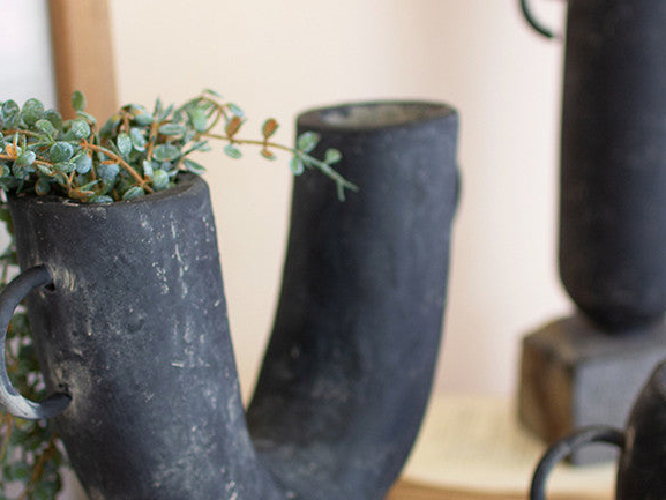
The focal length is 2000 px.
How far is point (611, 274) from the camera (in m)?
1.056
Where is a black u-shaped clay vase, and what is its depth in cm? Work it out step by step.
Location: (185, 356)
Endpoints: (89, 492), (455, 159)
Apparent size = √((455 - 89)² + (492 - 159)²) = 495 px
Physical size ≈ 21.5 cm
Depth = focal length · physical size / apparent size = 2000 · 21.5 / 495 = 86.9 cm
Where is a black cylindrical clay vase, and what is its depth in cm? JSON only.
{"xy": [633, 67], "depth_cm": 101.2}
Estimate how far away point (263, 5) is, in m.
1.054
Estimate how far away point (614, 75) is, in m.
1.016
